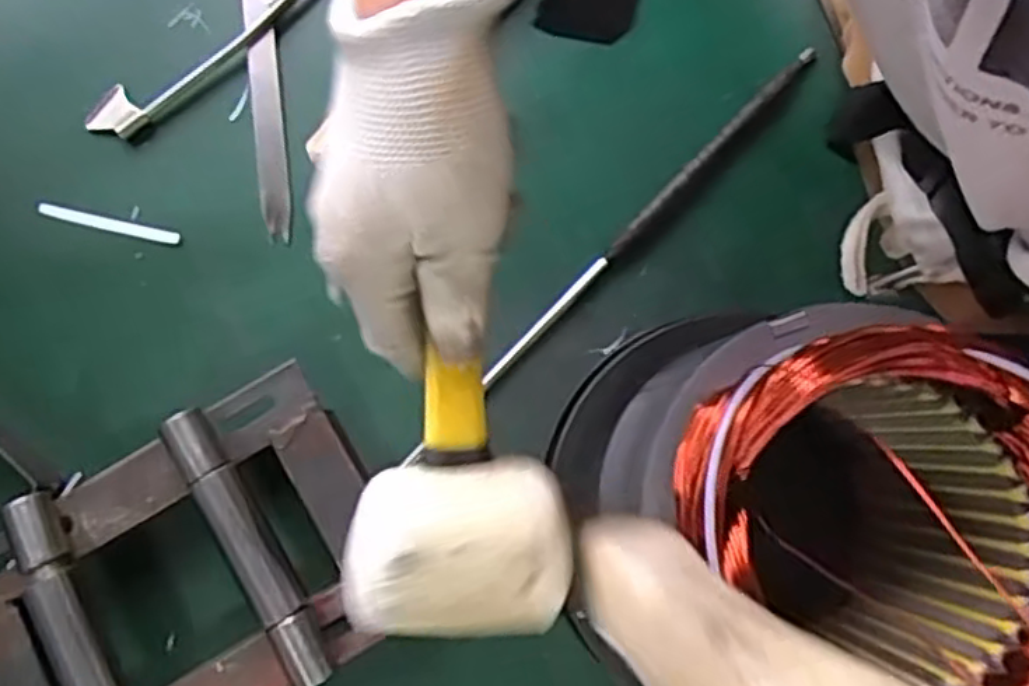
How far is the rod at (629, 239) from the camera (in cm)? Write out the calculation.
Edges: (815, 50), (484, 391)
Real size: about 24.8 cm
Size in pixels = sqrt((815 - 484)^2 + (391 - 50)^2) = 475 px
Focal length: about 880 px
Depth = focal length * real size / size in pixels = 880 * 24.8 / 475 = 45.9 cm
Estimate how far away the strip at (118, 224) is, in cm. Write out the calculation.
Edges: (36, 208), (181, 241)
Real size: about 7.9 cm
Size in pixels = sqrt((181 - 36)^2 + (241 - 208)^2) = 149 px
Depth = focal length * real size / size in pixels = 880 * 7.9 / 149 = 46.7 cm
